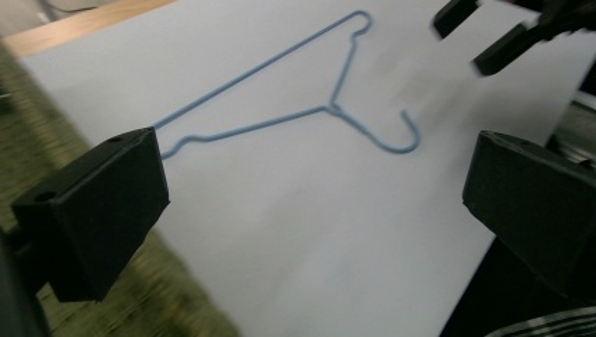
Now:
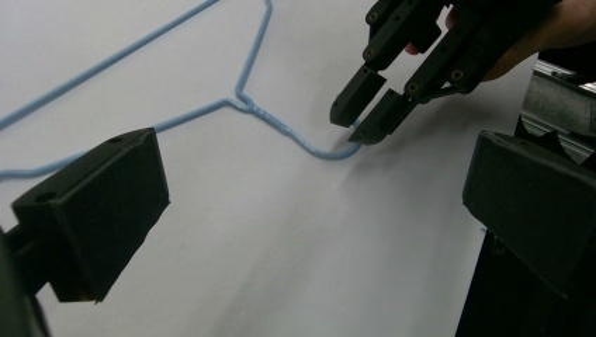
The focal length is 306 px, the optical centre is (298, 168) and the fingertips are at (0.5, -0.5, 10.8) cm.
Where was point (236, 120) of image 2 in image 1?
[328, 121]
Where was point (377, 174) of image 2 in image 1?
[429, 168]
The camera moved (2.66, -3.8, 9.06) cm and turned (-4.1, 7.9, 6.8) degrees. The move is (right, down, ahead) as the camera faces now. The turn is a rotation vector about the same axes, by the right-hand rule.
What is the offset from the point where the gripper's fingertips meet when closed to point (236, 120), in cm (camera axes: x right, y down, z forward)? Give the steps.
In image 1: (328, 121)
Lens distortion: small
Without the rotation = (328, 121) rotated by (4.1, -7.9, -6.8) degrees = (279, 98)
Shift in x = 279 - 236 = 43 px
Pixels from centre = 279 - 298 = -19 px
Depth = (focal length * move right - pixels from centre * move ahead) / shift = (306 * 2.66 - (-19) * 9.06) / 43 = (813.96 - (-172.14)) / 43 = 986.1 / 43 = 22.9 cm
Right of the camera = (x - centre x) * depth / focal length = (236 - 298) * 22.9 / 306 = -4.6 cm
Down from the camera = (y - centre y) * depth / focal length = (120 - 168) * 22.9 / 306 = -3.6 cm
From the fingertips = (right, down, depth) - fingertips = (-4.6, -3.6, 22.9) - (0.5, -0.5, 10.8) = (-5.1, -3.1, 12.1) cm
Would the fingertips close on that exact spot? no
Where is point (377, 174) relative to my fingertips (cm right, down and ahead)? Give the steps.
In image 1: (429, 168)
Lens distortion: small
Without the rotation = (429, 168) rotated by (4.1, -7.9, -6.8) degrees = (380, 134)
Shift in y = 134 - 174 = -40 px
Pixels from centre = 134 - 168 = -34 px
Depth = (focal length * move down - pixels from centre * move ahead) / shift = (306 * (-3.8) - (-34) * 9.06) / (-40) = (-1162.8 - (-308.04)) / (-40) = -854.76 / (-40) = 21.4 cm
Right of the camera = (x - centre x) * depth / focal length = (377 - 298) * 21.4 / 306 = 5.5 cm
Down from the camera = (y - centre y) * depth / focal length = (174 - 168) * 21.4 / 306 = 0.4 cm
From the fingertips = (right, down, depth) - fingertips = (5.5, 0.4, 21.4) - (0.5, -0.5, 10.8) = (5.0, 0.9, 10.6) cm
Would the fingertips close on that exact spot? no
